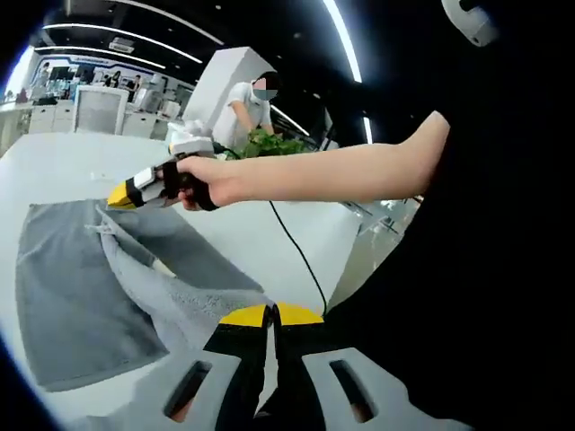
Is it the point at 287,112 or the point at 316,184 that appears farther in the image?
the point at 287,112

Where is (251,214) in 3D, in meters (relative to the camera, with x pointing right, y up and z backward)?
(-0.084, 0.013, -0.591)

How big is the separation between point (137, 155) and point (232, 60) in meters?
3.34

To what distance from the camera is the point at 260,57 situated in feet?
8.71

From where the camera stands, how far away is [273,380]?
0.17 meters

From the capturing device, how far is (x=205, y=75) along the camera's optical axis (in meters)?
2.89

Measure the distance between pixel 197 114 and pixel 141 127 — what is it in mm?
1384

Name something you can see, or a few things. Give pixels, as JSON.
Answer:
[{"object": "grey towel", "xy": [81, 288]}]

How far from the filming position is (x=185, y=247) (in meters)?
0.31

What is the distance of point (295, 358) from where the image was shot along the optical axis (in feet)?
0.19

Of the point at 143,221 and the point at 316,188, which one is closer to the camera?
the point at 316,188

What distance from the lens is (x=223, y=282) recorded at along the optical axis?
0.28 meters

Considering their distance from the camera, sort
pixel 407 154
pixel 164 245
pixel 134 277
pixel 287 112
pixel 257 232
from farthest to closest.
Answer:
pixel 287 112 → pixel 257 232 → pixel 164 245 → pixel 407 154 → pixel 134 277

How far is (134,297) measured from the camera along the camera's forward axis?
15.9 cm

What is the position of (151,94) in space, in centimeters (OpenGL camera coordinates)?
(-217.6, 212.6, -220.2)

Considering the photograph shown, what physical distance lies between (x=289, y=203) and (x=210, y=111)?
2860 millimetres

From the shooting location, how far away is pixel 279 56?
2569mm

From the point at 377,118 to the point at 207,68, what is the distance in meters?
3.75
